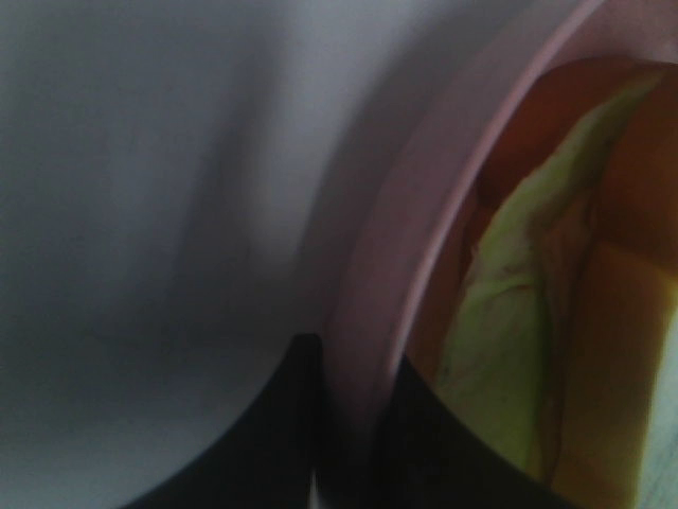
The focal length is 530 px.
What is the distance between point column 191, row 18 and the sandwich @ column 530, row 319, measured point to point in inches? 3.8 in
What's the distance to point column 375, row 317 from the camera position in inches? 3.3 in
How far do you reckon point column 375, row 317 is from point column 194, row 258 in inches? 2.0 in
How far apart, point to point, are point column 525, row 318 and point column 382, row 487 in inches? 2.1 in
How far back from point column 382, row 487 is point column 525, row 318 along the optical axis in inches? 1.4 in
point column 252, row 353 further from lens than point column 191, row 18 yep
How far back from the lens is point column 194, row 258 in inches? 4.6 in
